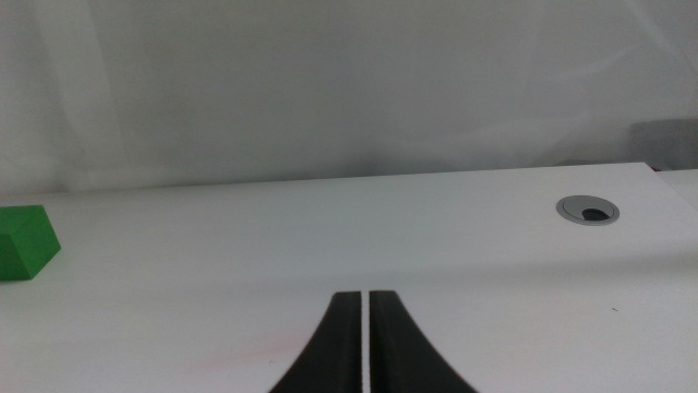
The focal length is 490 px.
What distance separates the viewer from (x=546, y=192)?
1.708 ft

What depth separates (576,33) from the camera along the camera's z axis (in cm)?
54.0

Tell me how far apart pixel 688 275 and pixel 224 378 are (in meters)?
0.36

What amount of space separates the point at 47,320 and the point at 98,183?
0.24m

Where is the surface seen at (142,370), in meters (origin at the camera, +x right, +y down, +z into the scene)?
(-0.143, 0.121, 0.343)

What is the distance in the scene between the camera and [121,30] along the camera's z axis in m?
0.51

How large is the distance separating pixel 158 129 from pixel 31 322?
25.0 cm

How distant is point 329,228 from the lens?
1.605 feet

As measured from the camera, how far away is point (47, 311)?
1.327ft

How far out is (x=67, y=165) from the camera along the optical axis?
0.59m

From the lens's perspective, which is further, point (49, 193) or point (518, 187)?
point (49, 193)

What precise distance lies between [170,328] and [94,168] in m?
0.30

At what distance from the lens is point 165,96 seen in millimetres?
548

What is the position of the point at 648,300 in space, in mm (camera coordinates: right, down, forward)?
(224, 79, 371)

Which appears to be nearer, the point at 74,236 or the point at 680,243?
the point at 680,243

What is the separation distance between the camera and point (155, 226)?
20.46 inches

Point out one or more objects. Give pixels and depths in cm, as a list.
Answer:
- grey grommet [586, 210]: 48.4 cm
- green cube [23, 242]: 43.9 cm

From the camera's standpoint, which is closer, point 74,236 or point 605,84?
point 74,236
